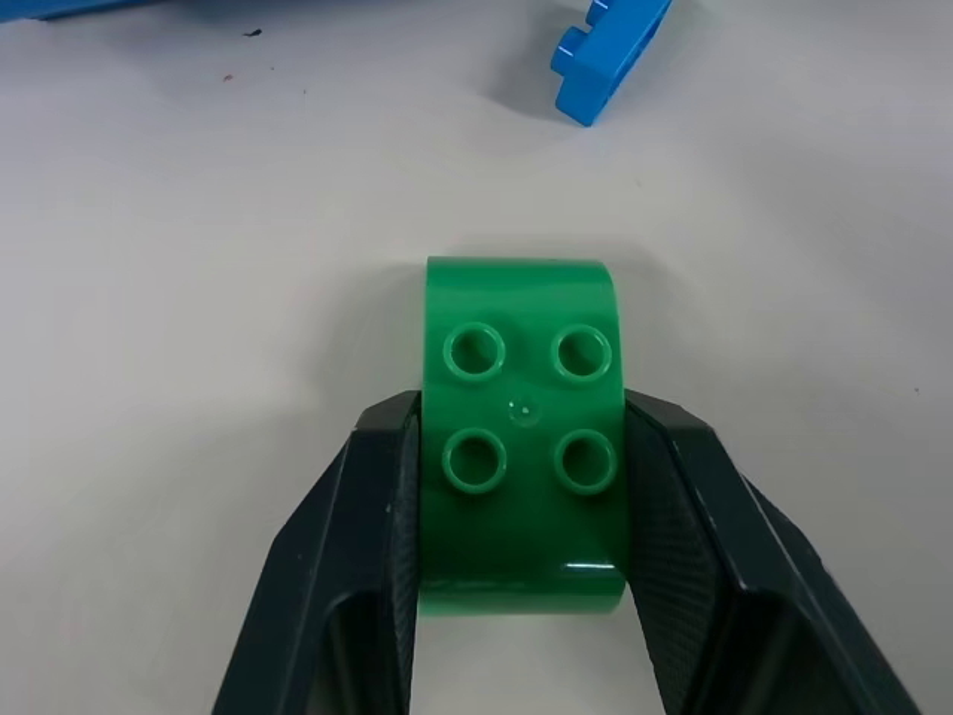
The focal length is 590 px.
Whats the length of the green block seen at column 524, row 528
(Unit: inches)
2.4 inches

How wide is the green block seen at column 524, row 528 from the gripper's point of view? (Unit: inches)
1.2 inches

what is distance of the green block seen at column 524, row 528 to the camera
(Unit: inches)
3.4 inches

